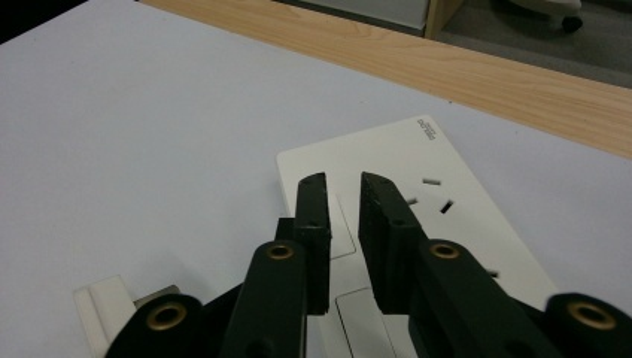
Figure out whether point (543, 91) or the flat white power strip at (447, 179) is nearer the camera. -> the flat white power strip at (447, 179)
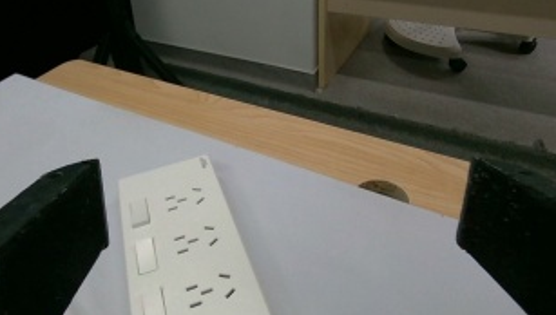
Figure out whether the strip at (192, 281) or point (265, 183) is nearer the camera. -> the strip at (192, 281)
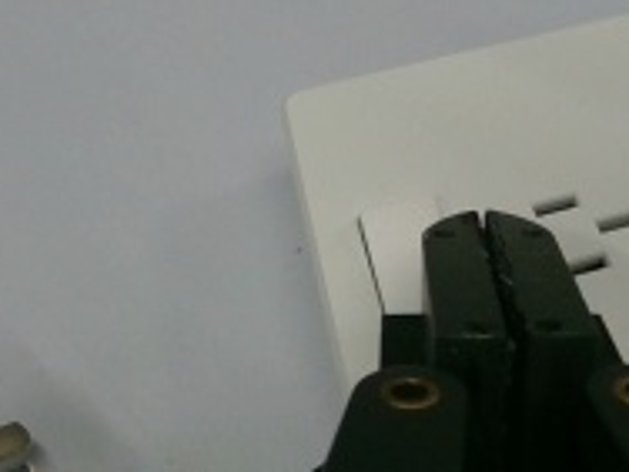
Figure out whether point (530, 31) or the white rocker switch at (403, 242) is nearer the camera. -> the white rocker switch at (403, 242)
